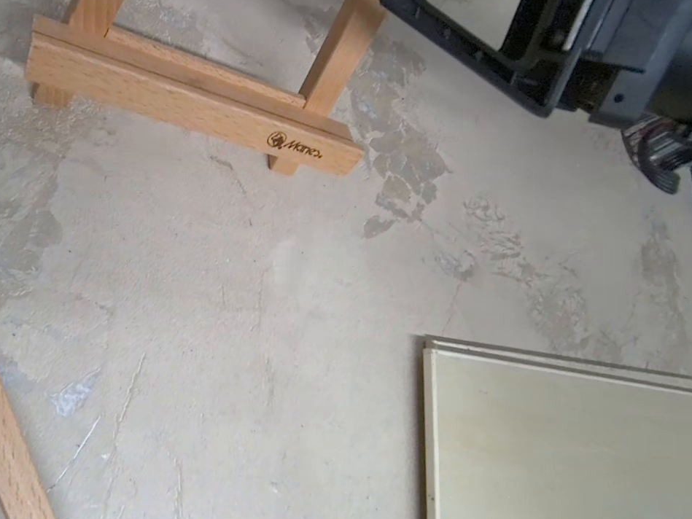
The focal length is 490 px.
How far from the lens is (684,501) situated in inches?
22.90

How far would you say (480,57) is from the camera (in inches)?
9.26

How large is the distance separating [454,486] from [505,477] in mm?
56

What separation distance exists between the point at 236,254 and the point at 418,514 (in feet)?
0.691

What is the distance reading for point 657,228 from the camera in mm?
672

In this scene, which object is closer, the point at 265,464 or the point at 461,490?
the point at 265,464

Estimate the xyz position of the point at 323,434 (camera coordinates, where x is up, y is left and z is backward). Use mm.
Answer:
(-105, 16, -322)

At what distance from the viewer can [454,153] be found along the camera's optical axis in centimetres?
46.5

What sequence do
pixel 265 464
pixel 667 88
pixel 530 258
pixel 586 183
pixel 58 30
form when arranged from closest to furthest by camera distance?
pixel 58 30 < pixel 667 88 < pixel 265 464 < pixel 530 258 < pixel 586 183

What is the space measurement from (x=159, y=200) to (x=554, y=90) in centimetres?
19.2

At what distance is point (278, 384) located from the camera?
12.06 inches

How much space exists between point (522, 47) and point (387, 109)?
0.619 ft

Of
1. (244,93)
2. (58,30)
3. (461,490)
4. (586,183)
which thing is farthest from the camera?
(586,183)

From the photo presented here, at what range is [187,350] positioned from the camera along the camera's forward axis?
269 millimetres

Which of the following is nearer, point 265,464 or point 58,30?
point 58,30

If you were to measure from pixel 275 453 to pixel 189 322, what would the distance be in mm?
92

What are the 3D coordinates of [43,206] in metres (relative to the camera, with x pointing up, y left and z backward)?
(0.028, 0.158, -0.227)

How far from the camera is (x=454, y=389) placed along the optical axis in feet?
1.327

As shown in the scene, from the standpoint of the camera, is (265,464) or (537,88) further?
(265,464)

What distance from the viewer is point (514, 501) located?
423 millimetres

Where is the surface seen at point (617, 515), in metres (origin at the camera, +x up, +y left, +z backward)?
(-0.205, -0.216, -0.506)

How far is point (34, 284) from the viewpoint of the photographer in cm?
21.7

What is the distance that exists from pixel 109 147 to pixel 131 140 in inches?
0.59
